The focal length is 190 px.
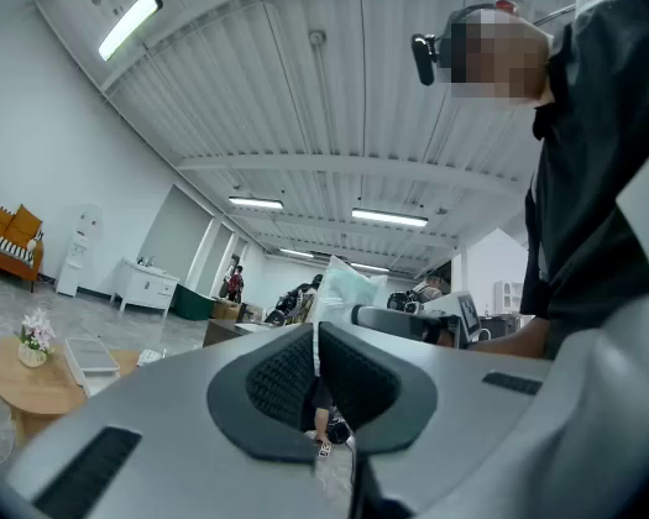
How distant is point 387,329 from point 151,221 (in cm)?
429.2

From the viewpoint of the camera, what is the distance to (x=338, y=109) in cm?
157.1

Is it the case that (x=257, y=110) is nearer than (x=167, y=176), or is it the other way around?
(x=257, y=110)

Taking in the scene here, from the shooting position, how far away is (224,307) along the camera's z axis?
4.415 m

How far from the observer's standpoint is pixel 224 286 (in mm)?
5043

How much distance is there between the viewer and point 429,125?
59.70 inches

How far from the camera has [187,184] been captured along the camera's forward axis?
10.992 ft

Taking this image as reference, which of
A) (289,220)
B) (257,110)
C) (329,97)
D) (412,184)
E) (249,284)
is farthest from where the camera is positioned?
(249,284)

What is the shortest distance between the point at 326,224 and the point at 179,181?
341.5 centimetres

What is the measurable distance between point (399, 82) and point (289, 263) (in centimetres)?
478.2

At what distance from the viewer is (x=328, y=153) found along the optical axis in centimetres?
222.2

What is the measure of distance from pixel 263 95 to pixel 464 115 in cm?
210.8

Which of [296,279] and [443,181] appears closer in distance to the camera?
[443,181]

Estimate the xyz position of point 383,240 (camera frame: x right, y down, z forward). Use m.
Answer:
(1.480, -0.460, 4.528)

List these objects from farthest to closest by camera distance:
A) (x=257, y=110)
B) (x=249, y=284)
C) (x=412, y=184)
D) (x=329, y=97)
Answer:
1. (x=249, y=284)
2. (x=412, y=184)
3. (x=257, y=110)
4. (x=329, y=97)

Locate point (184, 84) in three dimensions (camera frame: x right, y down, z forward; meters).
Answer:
(-1.669, -2.038, 1.295)

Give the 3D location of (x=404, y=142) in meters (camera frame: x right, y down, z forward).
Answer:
(0.949, -1.324, 1.815)

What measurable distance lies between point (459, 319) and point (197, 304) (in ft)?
15.218

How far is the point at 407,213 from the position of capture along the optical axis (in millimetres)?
3213

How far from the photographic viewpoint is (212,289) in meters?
4.862

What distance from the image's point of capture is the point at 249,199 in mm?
3242

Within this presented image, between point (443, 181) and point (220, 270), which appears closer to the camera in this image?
point (443, 181)

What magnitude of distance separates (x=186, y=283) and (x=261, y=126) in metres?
4.126
